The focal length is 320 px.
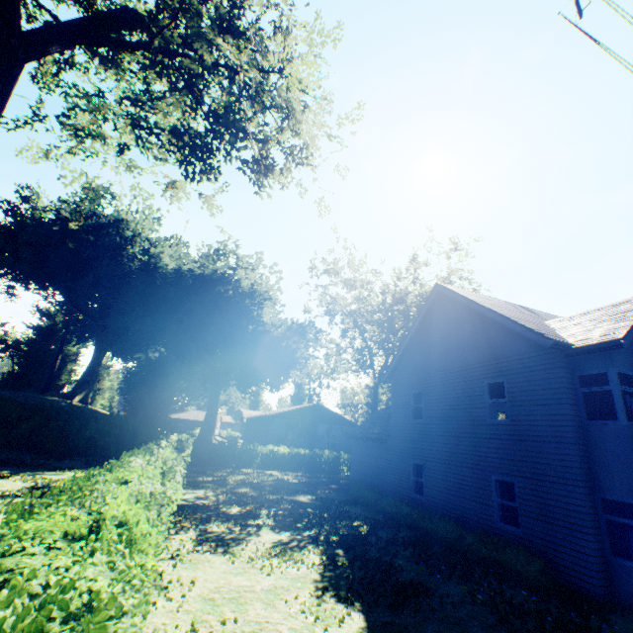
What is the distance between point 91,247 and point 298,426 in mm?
33056

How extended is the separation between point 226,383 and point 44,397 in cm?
2122

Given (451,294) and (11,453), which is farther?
(11,453)

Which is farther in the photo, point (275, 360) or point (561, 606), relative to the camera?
point (275, 360)

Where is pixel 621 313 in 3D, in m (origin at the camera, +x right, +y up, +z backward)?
(10.03, 0.11, -10.41)

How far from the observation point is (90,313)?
4331cm

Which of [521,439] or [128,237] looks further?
[128,237]

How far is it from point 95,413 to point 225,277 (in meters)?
22.0

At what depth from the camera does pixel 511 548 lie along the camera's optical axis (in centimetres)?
945

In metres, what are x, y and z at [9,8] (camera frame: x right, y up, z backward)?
(-4.69, 4.70, -4.83)

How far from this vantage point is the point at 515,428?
37.2 feet

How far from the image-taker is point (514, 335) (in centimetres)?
1216

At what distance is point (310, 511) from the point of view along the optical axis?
14.4m

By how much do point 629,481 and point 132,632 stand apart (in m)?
11.9

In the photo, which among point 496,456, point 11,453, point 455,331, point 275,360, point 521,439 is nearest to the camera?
point 521,439

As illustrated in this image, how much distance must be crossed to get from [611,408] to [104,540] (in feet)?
41.3

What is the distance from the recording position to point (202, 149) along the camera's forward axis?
7.27 m

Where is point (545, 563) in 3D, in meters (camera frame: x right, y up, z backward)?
(6.56, -7.07, -9.06)

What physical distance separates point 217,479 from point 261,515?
848 centimetres

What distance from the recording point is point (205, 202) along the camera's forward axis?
9.61 m

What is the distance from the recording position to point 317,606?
656cm

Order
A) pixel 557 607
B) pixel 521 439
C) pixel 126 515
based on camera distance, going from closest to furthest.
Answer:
pixel 126 515, pixel 557 607, pixel 521 439

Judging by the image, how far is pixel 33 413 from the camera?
23.2 metres
